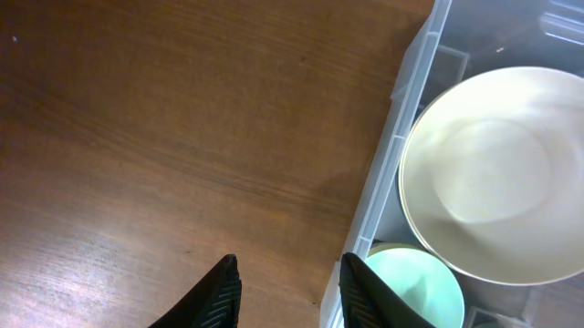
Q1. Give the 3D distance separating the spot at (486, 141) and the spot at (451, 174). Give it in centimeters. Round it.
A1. Approx. 5cm

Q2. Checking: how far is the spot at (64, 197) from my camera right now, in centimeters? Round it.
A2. Approx. 37cm

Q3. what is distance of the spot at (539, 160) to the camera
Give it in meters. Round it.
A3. Approx. 0.32m

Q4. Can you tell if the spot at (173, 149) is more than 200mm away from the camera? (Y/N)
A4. Y

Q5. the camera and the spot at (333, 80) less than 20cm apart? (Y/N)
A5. N

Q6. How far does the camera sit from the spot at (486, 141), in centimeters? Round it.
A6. Approx. 32cm

